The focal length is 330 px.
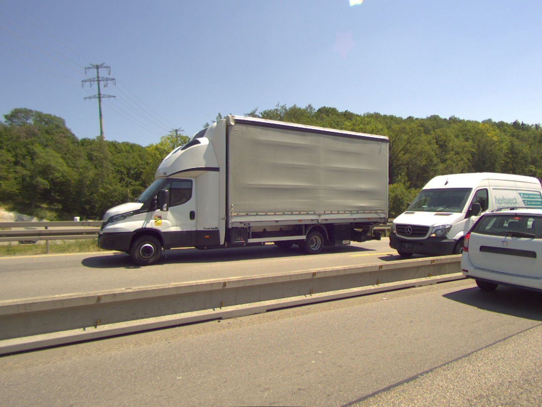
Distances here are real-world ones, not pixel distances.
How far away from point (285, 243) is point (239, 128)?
4752 mm

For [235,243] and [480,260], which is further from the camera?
[235,243]

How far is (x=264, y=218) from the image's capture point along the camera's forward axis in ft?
31.2

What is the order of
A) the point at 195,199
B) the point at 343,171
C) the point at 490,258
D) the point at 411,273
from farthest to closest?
the point at 343,171 > the point at 195,199 > the point at 411,273 > the point at 490,258

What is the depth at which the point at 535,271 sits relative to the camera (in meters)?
4.55

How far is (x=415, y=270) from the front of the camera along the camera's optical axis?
6.63 metres

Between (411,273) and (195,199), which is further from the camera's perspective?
(195,199)

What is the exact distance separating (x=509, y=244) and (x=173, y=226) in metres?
6.97

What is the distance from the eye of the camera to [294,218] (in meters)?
10.0

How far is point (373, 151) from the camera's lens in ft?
38.0

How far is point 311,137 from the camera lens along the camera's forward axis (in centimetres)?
1028

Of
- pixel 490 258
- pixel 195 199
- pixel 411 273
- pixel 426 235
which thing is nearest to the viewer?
pixel 490 258

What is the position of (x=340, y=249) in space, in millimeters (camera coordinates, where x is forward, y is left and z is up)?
(11126, -2323, -1484)

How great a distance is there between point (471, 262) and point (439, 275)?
1765mm

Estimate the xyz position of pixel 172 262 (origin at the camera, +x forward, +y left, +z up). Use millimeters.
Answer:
(8402, 2476, -1436)

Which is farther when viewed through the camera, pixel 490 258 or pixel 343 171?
pixel 343 171

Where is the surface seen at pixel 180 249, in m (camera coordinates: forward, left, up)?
(8.62, 2.35, -1.14)

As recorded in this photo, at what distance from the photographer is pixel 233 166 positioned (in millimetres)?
9173

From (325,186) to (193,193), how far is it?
4154 millimetres

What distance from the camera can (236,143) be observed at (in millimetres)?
9250

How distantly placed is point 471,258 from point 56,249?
11859mm

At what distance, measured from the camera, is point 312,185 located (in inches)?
406

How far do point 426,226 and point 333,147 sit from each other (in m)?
3.62
